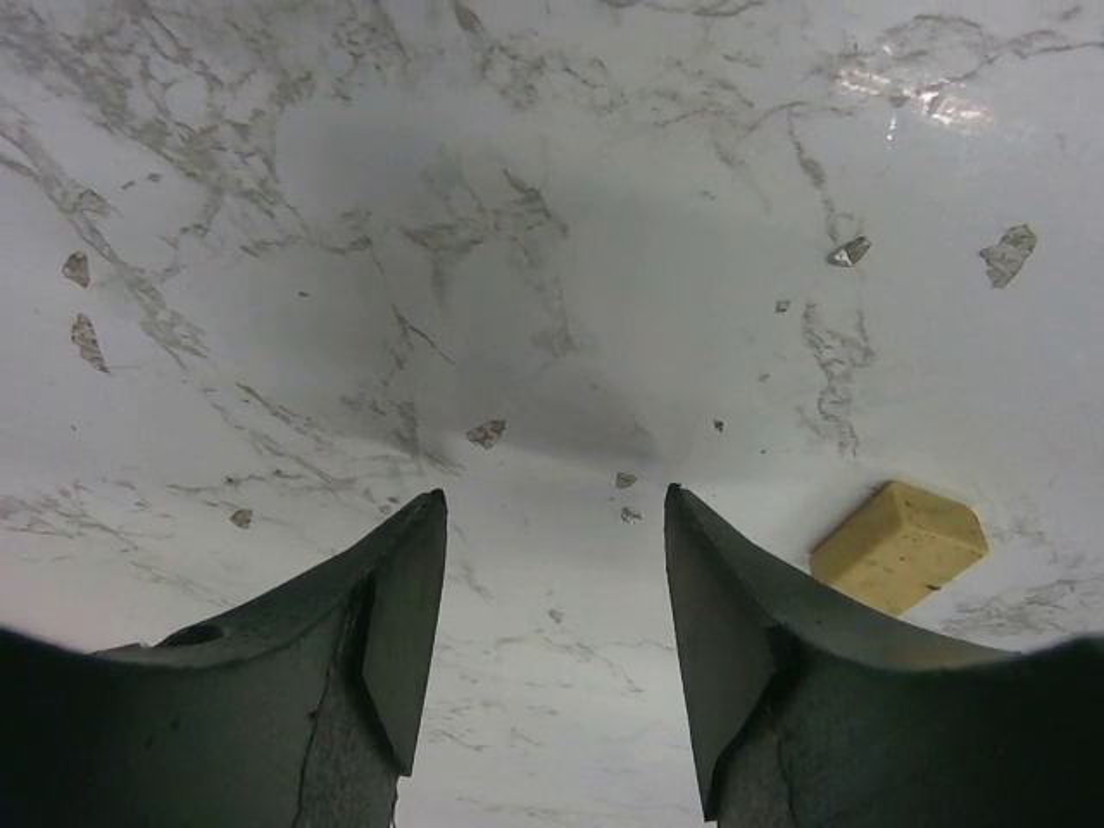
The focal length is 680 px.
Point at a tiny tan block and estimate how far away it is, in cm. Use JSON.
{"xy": [894, 552], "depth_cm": 14.4}
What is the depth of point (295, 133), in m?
0.111
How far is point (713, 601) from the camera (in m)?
0.099
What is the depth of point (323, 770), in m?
0.072
